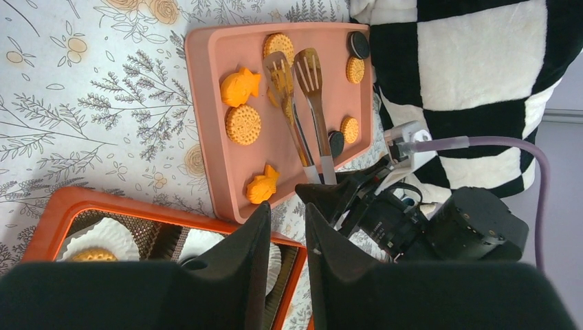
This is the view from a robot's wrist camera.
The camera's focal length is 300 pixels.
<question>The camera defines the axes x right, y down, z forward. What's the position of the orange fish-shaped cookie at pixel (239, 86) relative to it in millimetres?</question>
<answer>(-60, -91, 329)</answer>
